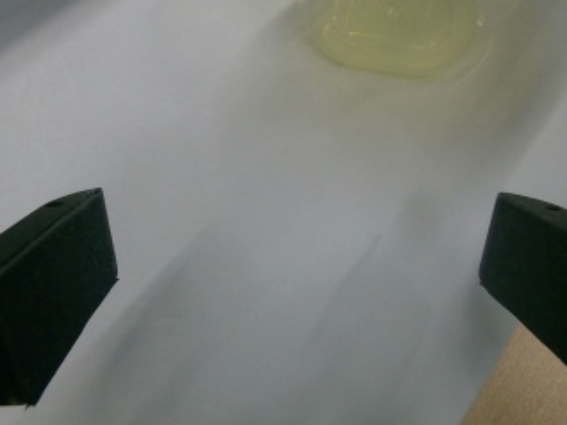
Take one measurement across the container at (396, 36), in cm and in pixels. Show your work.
Physical size ≈ 6.4 cm
Opposite edges: (312, 39), (471, 39)
Size in pixels = 471 − 312 = 159 px
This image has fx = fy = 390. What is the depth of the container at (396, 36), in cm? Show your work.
Distance = focal length × physical size ÷ size in pixels = 390 × 6.4 ÷ 159 = 15.7 cm
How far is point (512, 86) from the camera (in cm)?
14.5
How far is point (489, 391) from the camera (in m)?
0.10
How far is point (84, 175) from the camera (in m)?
0.13
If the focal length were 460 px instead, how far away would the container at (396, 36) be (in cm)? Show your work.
Distance = focal length × physical size ÷ size in pixels = 460 × 6.4 ÷ 159 = 18.5 cm
